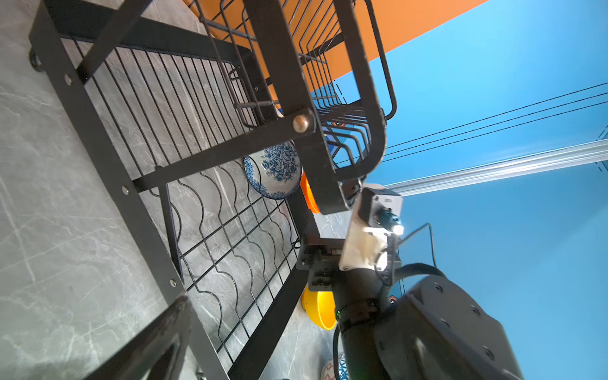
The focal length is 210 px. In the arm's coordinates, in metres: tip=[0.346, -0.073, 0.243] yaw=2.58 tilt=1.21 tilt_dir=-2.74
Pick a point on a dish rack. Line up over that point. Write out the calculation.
Dish rack: at (178, 100)
Going straight down, the gripper lands at: (97, 297)
Gap right in the picture ≈ 0.021 m
Gap up in the picture ≈ 0.247 m
Picture right, in the arm's axes = (cos(yaw), sin(yaw)) = (cos(2.58), sin(2.58)) = (-0.846, 0.533)
Picture up, in the arm's axes = (-sin(yaw), cos(yaw)) = (-0.533, -0.846)
Move = gap right * picture right + gap up * picture up = 0.021 * (-0.846, 0.533) + 0.247 * (-0.533, -0.846) = (-0.149, -0.198) m
New position = tip + move = (0.346, -0.073) + (-0.149, -0.198) = (0.197, -0.271) m
Length of the move = sqrt((-0.149)^2 + (-0.198)^2) = 0.248 m
Lined up to begin with (within 0.02 m)? 0.248 >= 0.02, so no
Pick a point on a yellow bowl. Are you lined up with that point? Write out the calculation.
Yellow bowl: at (317, 301)
Going straight down, the gripper lands at: (97, 297)
Gap right in the picture ≈ 0.354 m
Gap up in the picture ≈ -0.020 m
Picture right, in the arm's axes = (cos(yaw), sin(yaw)) = (cos(2.58), sin(2.58)) = (-0.846, 0.533)
Picture up, in the arm's axes = (-sin(yaw), cos(yaw)) = (-0.533, -0.846)
Move = gap right * picture right + gap up * picture up = 0.354 * (-0.846, 0.533) + (-0.020) * (-0.533, -0.846) = (-0.289, 0.206) m
New position = tip + move = (0.346, -0.073) + (-0.289, 0.206) = (0.057, 0.133) m
Length of the move = sqrt((-0.289)^2 + 0.206^2) = 0.355 m
Lined up (within 0.02 m)? 0.355 >= 0.02, so no
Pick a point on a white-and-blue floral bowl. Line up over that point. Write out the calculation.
White-and-blue floral bowl: at (273, 168)
Going straight down, the gripper lands at: (97, 297)
Gap right in the picture ≈ 0.204 m
Gap up in the picture ≈ 0.212 m
Picture right, in the arm's axes = (cos(yaw), sin(yaw)) = (cos(2.58), sin(2.58)) = (-0.846, 0.533)
Picture up, in the arm's axes = (-sin(yaw), cos(yaw)) = (-0.533, -0.846)
Move = gap right * picture right + gap up * picture up = 0.204 * (-0.846, 0.533) + 0.212 * (-0.533, -0.846) = (-0.286, -0.071) m
New position = tip + move = (0.346, -0.073) + (-0.286, -0.071) = (0.060, -0.144) m
Length of the move = sqrt((-0.286)^2 + (-0.071)^2) = 0.295 m
Lined up to begin with (within 0.02 m)? 0.295 >= 0.02, so no
